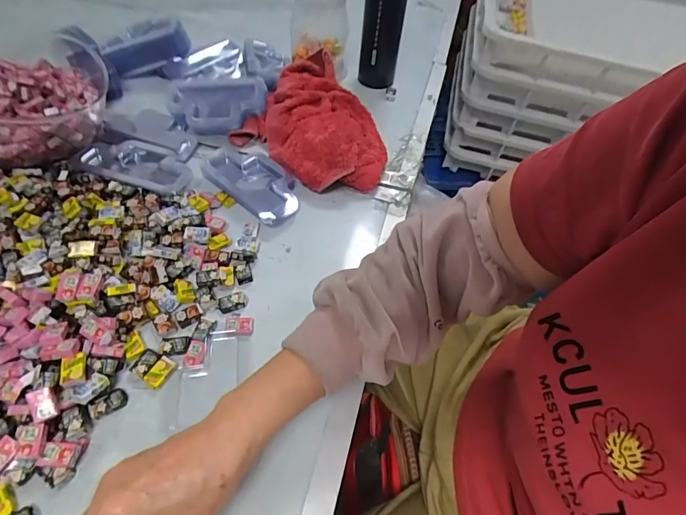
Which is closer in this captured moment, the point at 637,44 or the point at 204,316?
the point at 204,316

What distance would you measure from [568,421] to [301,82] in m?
0.543

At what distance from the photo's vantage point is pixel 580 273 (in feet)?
0.755

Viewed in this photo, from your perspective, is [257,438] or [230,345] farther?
[230,345]

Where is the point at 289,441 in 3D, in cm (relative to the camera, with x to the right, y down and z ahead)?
(-4.7, 16.0, 35.7)

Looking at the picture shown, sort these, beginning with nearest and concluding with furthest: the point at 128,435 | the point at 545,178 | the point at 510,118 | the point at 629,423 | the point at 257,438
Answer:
the point at 629,423 < the point at 545,178 < the point at 257,438 < the point at 128,435 < the point at 510,118

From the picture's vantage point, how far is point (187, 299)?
0.426m

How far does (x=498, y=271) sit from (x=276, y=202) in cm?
29.9

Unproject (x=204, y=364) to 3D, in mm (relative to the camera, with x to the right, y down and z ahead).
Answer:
(-130, 100, 383)

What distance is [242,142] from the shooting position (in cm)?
57.2

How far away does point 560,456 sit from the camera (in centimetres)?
22.9

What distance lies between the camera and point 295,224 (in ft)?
1.640

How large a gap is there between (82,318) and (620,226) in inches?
16.82

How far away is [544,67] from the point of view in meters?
0.706

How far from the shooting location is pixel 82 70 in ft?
1.902

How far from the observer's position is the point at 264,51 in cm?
69.9

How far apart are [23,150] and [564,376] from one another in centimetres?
57.6

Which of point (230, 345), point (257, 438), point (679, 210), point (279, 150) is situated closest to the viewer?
point (679, 210)

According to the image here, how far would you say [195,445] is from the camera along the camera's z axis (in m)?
0.269

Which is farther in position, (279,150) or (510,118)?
(510,118)

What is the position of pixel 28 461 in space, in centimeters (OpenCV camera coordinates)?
(-24.5, 15.9, 31.8)

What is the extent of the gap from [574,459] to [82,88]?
66.6 cm

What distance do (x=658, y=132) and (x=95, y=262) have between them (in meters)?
0.465
